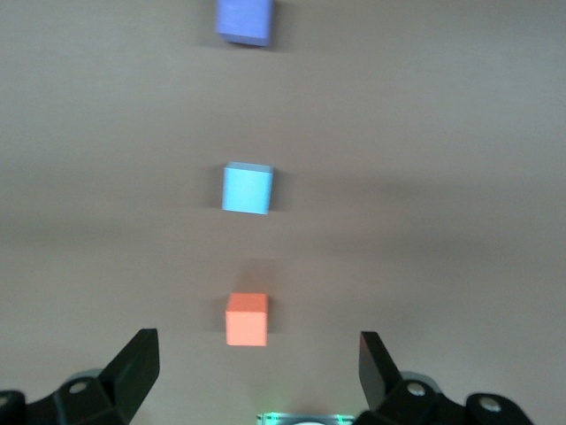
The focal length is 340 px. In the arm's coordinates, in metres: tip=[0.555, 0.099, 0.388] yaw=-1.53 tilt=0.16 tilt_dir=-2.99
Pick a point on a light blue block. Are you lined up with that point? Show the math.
Light blue block: pixel (246, 181)
Where the gripper would land: (271, 184)
Offset right in the picture ≈ -0.033 m
Offset up in the picture ≈ 0.016 m
Picture right, in the arm's axes = (cos(yaw), sin(yaw)) = (cos(-1.53), sin(-1.53)) = (0.041, -0.999)
Picture up, in the arm's axes = (-sin(yaw), cos(yaw)) = (0.999, 0.041)
Move = offset right × picture right + offset up × picture up = -0.033 × (0.041, -0.999) + 0.016 × (0.999, 0.041) = (0.015, 0.034) m
Target = tip + move = (0.555, 0.099) + (0.015, 0.034) = (0.570, 0.133) m
Length of the move = √(0.015² + 0.034²) = 0.037 m
Lined up (within 0.02 m)? 0.037 ≥ 0.02, so no
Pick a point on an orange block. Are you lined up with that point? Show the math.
Orange block: pixel (246, 310)
Where the gripper would land: (271, 184)
Offset right in the picture ≈ -0.044 m
Offset up in the picture ≈ -0.194 m
Picture right, in the arm's axes = (cos(yaw), sin(yaw)) = (cos(-1.53), sin(-1.53)) = (0.041, -0.999)
Picture up, in the arm's axes = (-sin(yaw), cos(yaw)) = (0.999, 0.041)
Move = offset right × picture right + offset up × picture up = -0.044 × (0.041, -0.999) + (-0.194) × (0.999, 0.041) = (-0.196, 0.036) m
Target = tip + move = (0.555, 0.099) + (-0.196, 0.036) = (0.359, 0.135) m
Length of the move = √((-0.196)² + 0.036²) = 0.199 m
Lined up (within 0.02 m)? 0.199 ≥ 0.02, so no
